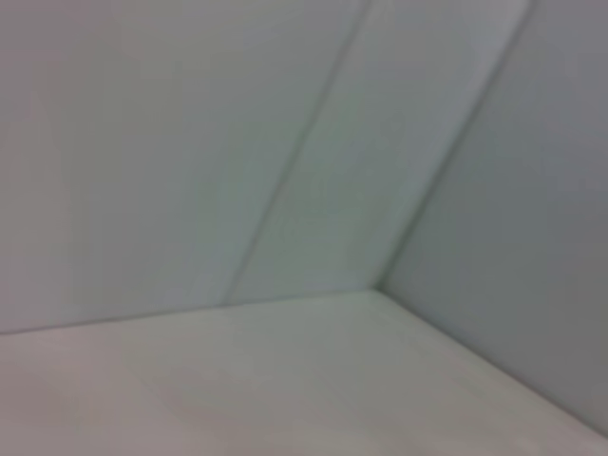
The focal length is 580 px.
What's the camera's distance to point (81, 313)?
Depth: 0.455m.
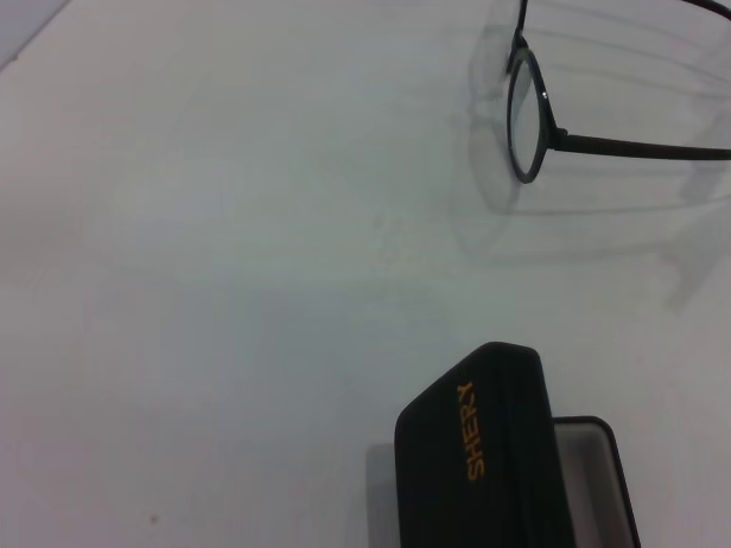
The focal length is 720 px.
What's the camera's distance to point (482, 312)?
Depth: 0.312m.
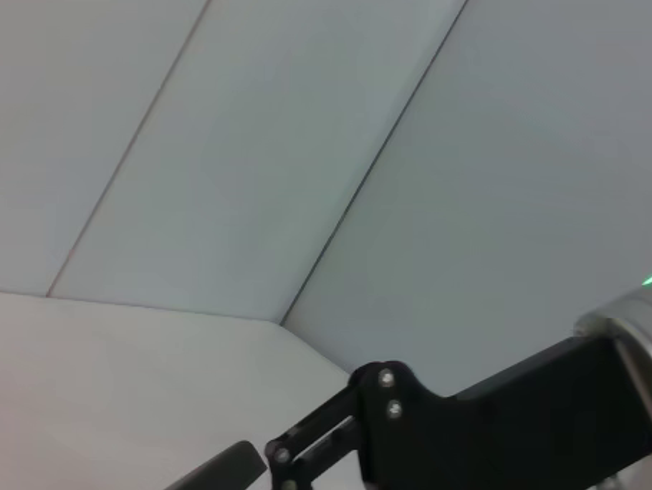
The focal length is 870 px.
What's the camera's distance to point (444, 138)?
Depth: 0.944m.
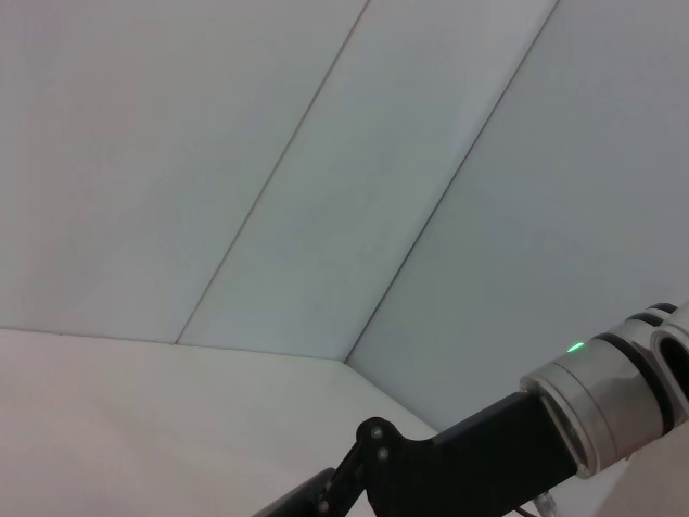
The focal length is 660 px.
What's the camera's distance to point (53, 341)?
Depth: 0.522m.
